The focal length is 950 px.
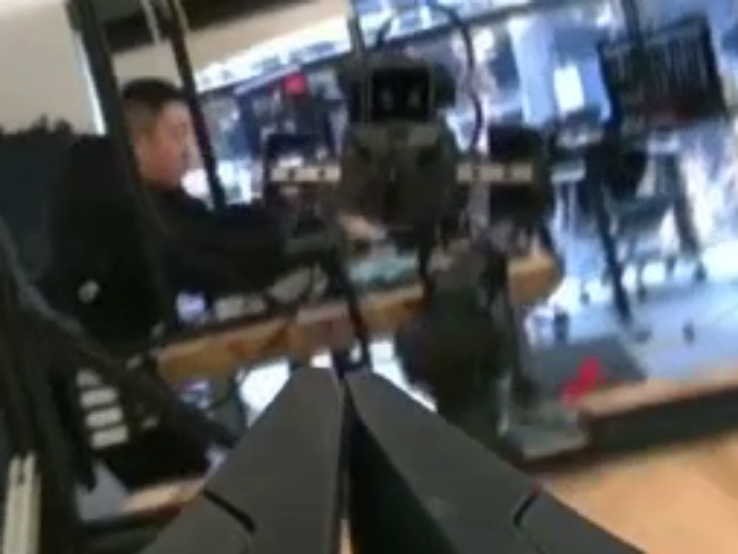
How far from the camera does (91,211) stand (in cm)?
208.3

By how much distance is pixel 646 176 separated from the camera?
469.7cm

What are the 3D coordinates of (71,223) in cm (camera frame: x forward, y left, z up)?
(209.2, 67.4, 12.2)

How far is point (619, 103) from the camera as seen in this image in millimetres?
4552

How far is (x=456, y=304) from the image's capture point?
0.74 meters

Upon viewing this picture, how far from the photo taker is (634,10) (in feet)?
14.86

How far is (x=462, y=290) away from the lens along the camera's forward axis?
740 mm

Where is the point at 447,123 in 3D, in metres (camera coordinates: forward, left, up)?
(0.629, -0.049, 0.100)

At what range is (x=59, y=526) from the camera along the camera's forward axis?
0.79 metres

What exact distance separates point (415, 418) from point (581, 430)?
0.73 metres

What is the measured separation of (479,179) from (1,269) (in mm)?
406

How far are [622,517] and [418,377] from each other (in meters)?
0.18

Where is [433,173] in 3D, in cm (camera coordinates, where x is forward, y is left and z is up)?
(59.2, -3.7, 6.4)

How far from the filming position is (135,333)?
1.98 m

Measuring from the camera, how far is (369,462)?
3.59 inches

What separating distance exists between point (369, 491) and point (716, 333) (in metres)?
4.29

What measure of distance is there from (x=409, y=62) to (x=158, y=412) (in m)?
0.36
